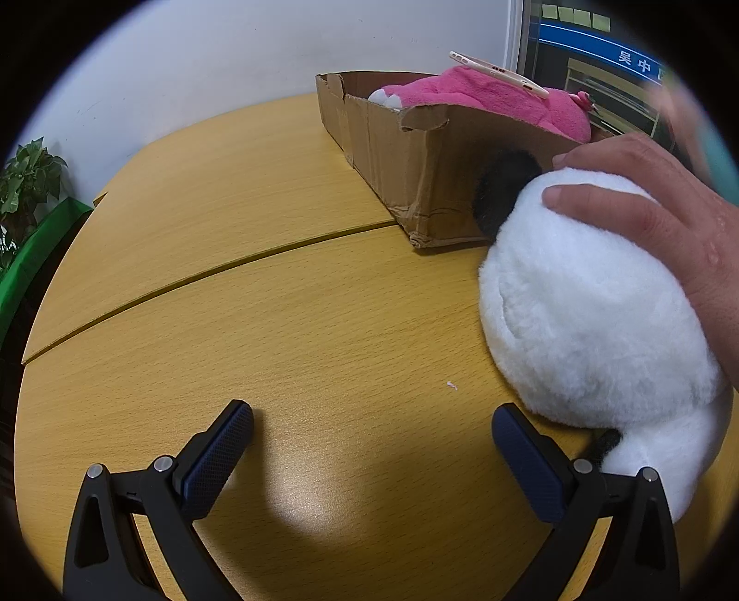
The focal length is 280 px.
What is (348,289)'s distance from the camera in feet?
0.592

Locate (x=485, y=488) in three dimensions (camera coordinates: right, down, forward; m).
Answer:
(0.054, 0.085, 0.110)

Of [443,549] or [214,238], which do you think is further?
[214,238]

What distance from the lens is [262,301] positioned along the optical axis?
17.4 centimetres

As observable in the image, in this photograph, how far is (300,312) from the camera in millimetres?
171

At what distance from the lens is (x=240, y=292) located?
0.582 ft

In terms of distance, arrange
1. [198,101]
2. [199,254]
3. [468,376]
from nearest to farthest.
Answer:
[468,376] < [199,254] < [198,101]

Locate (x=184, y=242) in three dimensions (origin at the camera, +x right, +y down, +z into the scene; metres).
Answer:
(-0.170, -0.062, 0.208)

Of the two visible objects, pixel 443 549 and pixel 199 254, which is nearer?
pixel 443 549

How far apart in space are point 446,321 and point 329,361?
7.3 cm

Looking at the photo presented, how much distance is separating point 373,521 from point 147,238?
31.5cm

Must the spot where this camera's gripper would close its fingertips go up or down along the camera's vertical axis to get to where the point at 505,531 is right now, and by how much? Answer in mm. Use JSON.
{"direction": "down", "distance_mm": 72}

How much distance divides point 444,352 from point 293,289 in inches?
4.05

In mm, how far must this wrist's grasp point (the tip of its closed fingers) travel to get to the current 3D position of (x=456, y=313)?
74

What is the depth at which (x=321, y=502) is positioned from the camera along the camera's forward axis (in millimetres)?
107

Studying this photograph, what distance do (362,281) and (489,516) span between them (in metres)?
0.157

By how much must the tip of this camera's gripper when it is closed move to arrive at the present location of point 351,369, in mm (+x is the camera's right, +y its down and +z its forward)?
(-12, -4, 21)

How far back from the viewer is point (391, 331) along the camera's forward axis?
164mm

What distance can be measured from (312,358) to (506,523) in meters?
0.137

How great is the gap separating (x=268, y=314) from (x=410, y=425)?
107 millimetres

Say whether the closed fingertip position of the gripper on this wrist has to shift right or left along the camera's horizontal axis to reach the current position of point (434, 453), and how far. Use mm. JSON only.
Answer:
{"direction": "right", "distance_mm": 30}

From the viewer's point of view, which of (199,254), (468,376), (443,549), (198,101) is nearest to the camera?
(443,549)

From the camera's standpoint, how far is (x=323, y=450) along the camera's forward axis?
0.405ft

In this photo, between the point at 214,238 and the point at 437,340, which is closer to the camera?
the point at 437,340

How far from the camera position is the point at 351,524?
101 millimetres

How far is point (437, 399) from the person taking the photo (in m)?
0.141

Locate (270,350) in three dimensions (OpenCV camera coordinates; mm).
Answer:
(-59, 22, 155)
